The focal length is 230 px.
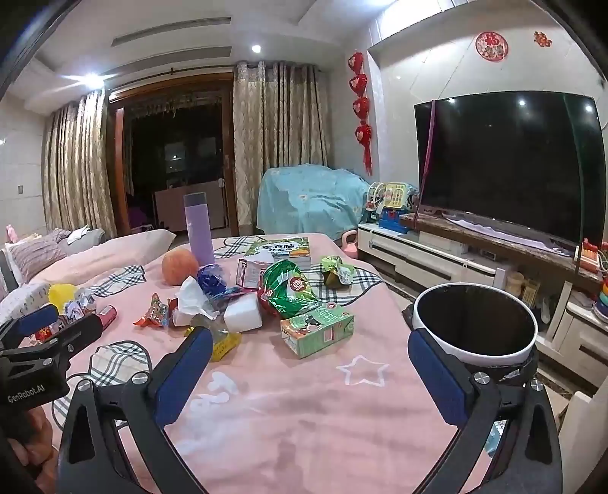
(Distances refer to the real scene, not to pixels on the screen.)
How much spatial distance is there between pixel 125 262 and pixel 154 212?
2577 millimetres

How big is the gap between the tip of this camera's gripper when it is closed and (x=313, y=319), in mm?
166

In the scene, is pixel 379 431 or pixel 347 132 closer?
pixel 379 431

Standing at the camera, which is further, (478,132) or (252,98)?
(252,98)

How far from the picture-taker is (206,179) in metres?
3.431

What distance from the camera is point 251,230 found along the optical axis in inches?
100.22

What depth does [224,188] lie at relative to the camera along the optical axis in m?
3.555

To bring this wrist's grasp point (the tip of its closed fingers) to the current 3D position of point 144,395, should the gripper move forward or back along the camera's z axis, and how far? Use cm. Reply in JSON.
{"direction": "back", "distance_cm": 7.7}

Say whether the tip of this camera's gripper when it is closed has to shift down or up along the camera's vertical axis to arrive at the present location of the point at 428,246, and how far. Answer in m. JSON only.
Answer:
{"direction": "up", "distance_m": 0.122}

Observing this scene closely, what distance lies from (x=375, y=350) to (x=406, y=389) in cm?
6.9

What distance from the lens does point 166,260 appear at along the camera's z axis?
466mm

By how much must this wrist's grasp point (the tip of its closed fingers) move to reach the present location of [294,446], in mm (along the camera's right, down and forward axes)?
(-13, 119, 22)

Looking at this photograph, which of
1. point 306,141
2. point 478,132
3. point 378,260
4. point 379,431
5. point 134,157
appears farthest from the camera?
point 134,157

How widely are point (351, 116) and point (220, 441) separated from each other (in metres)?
2.583

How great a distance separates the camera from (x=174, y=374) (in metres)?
0.068

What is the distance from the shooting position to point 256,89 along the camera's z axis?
2.050 m

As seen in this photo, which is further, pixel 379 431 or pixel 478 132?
pixel 478 132

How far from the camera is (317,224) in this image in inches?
69.46

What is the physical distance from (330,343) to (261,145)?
8.177 ft

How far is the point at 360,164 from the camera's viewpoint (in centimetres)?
208.6

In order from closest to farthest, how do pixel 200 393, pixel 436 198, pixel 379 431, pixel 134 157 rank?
pixel 379 431, pixel 200 393, pixel 436 198, pixel 134 157

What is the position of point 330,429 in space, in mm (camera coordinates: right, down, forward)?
(19, 148, 166)

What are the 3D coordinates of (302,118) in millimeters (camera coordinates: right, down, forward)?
(-76, -1669, 2376)

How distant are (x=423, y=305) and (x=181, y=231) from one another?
4.022 metres

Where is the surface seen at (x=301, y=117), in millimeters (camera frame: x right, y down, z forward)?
(-85, -1683, 2371)

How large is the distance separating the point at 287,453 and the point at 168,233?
2270 millimetres

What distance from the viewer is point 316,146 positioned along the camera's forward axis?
2.563 m
